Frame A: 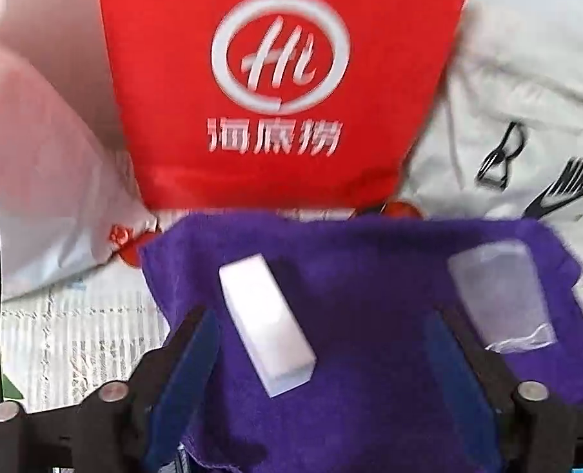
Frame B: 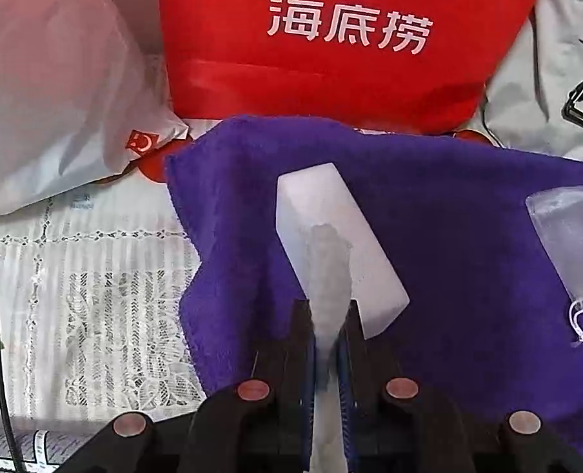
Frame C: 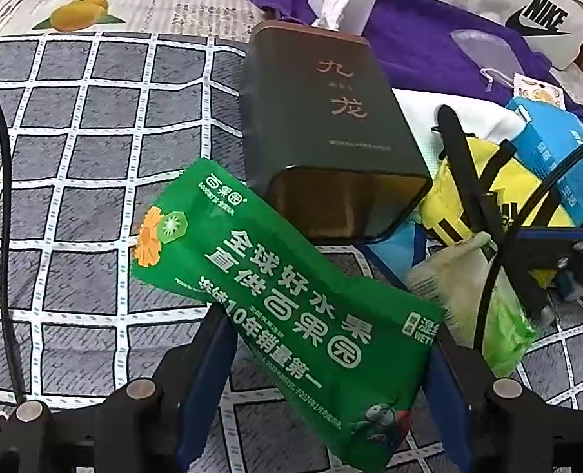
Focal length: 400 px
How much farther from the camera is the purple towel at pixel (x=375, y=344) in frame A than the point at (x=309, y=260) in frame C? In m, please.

0.171 m.

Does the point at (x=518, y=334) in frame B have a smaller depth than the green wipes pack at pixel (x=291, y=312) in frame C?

No.

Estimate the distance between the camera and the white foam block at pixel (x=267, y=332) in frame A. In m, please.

0.230 m.

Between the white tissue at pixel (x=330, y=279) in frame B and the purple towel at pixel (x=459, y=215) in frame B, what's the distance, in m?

0.172 m.

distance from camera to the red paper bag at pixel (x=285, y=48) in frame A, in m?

0.221 m.

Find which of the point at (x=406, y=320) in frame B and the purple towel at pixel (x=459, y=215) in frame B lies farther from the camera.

The purple towel at pixel (x=459, y=215) in frame B.

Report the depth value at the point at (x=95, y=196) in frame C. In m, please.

0.194 m.

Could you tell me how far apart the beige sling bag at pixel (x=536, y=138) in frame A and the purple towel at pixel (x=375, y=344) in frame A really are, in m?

0.228 m.

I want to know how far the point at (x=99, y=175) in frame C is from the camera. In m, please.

0.202 m.

